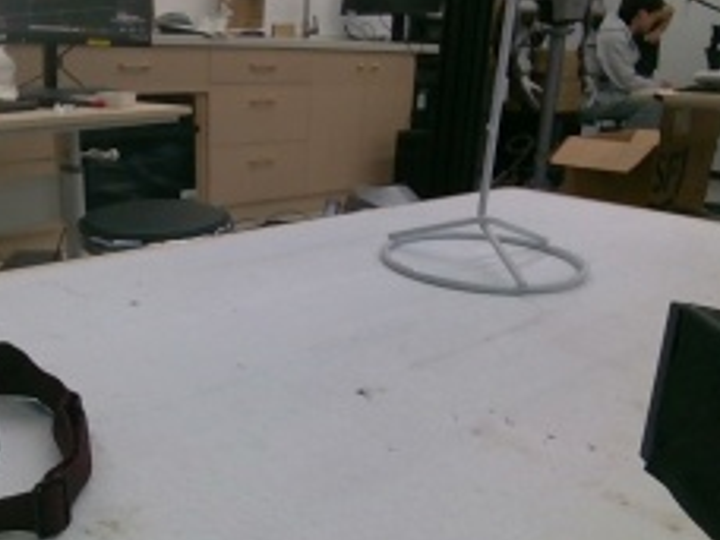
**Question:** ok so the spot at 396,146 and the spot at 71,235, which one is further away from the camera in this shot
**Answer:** The spot at 396,146.

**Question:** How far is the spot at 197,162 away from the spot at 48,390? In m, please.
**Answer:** ~2.79 m.

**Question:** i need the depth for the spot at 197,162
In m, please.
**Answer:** ~2.92 m.

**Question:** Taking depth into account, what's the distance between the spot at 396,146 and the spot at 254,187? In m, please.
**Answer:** ~0.87 m.

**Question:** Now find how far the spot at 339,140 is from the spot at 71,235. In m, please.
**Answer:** ~1.70 m.

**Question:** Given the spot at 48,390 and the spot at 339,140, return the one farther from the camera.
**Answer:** The spot at 339,140.

